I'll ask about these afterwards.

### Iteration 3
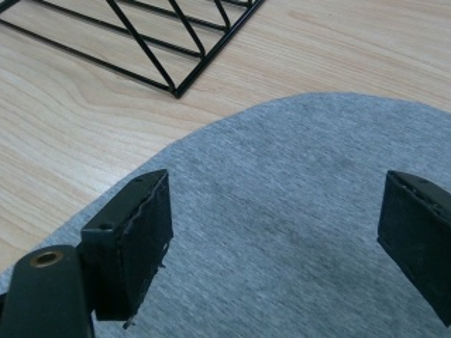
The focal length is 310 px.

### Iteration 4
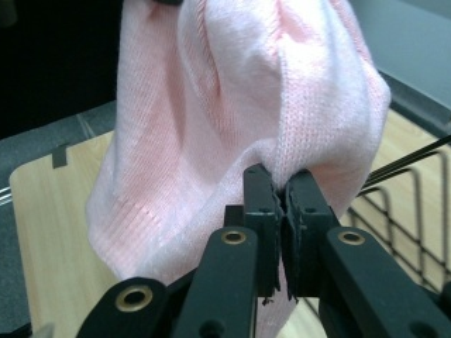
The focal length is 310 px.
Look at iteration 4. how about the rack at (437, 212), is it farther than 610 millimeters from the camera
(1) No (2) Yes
1

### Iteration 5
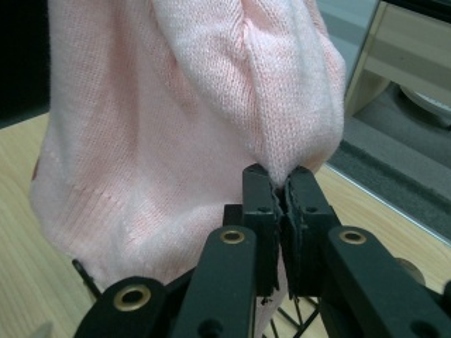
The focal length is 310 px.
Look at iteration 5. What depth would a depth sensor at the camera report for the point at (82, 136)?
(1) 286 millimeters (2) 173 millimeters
2
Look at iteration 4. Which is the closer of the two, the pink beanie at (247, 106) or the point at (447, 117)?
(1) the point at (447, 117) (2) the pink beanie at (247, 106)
2

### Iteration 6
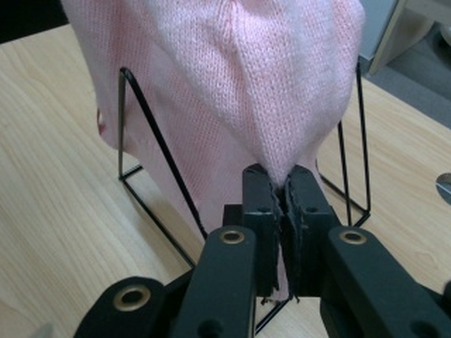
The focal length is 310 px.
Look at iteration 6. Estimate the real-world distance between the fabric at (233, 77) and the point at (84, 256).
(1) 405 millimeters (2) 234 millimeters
2
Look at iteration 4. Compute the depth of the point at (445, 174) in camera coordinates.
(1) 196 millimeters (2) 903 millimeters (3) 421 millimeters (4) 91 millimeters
3
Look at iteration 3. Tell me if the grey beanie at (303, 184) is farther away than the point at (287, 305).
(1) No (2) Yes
2
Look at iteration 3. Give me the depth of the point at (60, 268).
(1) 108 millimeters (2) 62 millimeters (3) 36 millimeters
2
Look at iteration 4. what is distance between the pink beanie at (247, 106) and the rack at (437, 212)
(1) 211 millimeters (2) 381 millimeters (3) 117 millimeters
2
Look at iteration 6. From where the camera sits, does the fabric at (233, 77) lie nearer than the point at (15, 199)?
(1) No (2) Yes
2
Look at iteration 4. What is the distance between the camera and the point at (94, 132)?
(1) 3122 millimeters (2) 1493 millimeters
2
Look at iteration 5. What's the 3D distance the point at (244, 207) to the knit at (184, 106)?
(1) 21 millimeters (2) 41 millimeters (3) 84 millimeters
3
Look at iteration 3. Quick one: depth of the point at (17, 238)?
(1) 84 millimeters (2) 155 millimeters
2
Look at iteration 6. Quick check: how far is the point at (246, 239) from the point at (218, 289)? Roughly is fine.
16 millimeters
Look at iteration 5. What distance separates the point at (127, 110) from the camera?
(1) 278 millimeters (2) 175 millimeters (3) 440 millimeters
2
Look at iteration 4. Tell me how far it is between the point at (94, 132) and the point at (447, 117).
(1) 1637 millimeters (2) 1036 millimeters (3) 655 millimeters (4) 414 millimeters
1
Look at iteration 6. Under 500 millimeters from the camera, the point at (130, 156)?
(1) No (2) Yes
2
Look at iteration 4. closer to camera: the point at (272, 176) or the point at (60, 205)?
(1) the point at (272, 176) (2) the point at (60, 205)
1
